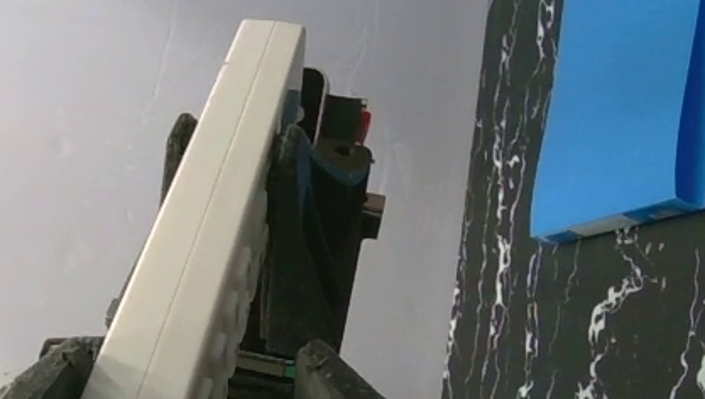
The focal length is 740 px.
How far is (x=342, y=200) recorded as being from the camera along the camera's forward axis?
25.6 centimetres

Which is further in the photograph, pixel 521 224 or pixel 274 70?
pixel 521 224

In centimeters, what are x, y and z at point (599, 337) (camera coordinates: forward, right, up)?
(52.7, 16.6, -9.5)

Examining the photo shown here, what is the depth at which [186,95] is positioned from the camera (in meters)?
0.740

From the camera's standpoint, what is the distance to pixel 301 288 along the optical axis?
208 mm

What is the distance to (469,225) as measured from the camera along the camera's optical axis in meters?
0.763

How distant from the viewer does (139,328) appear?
0.133m

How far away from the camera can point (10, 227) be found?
682 millimetres

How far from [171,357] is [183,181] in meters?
0.048

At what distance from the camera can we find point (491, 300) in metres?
0.692

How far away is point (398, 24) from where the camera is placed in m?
0.803

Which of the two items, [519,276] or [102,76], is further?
[102,76]

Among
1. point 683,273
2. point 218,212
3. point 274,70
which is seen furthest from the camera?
point 683,273

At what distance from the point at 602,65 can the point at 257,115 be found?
0.437 m

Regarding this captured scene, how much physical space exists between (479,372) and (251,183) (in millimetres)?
563

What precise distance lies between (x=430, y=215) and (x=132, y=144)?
0.316 m

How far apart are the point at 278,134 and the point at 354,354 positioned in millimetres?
603

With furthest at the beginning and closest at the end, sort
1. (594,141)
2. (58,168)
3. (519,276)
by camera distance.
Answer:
(58,168) → (519,276) → (594,141)

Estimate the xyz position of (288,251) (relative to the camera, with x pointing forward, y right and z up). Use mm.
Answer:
(198, -18, -14)

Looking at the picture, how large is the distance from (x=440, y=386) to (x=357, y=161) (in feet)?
1.802

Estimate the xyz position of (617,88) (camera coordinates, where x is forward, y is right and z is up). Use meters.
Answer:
(0.538, 0.175, 0.072)

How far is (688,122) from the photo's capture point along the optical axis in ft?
1.521
